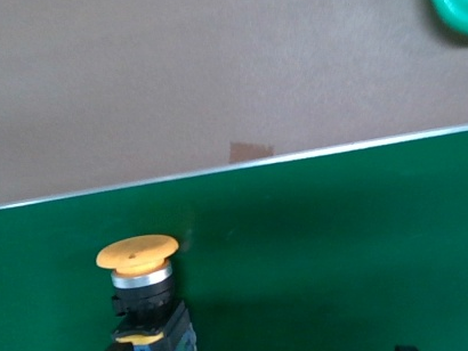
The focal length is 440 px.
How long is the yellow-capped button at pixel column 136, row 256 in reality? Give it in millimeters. 40 millimetres
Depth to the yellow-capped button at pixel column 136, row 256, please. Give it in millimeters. 218 millimetres
